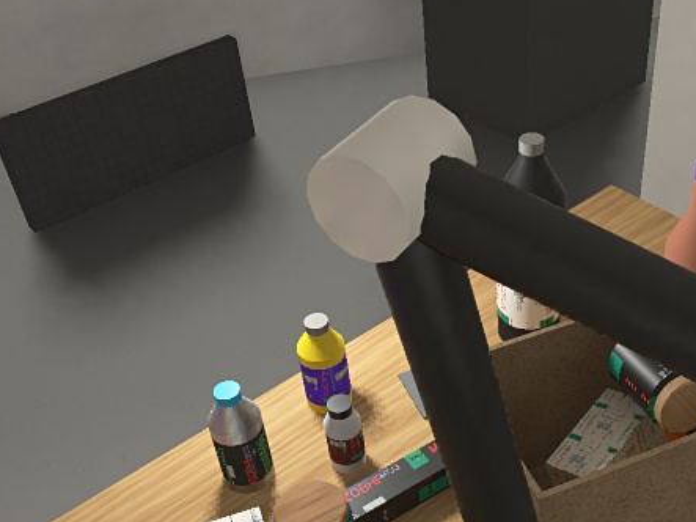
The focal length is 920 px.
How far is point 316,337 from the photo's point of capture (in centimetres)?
115.5

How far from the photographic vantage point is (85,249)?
8.920 ft

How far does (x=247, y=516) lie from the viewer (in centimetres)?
100.8

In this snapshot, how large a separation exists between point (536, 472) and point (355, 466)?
8.70 inches

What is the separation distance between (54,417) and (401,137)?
1809mm

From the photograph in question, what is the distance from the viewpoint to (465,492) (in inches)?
27.90

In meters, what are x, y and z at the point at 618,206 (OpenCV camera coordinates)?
(0.453, -0.092, 1.516)

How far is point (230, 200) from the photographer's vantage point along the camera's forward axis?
9.338ft

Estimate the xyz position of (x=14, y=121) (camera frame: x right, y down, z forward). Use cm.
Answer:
(-90.3, -37.7, 263.4)

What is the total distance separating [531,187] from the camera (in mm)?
1121

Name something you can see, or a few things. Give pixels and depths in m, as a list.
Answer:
- jar [660, 390]: 0.892 m
- bottle [322, 362]: 1.158 m

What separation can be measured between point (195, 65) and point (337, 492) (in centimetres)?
216.4

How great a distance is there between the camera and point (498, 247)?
0.557 m

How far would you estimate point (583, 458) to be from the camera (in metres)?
0.937
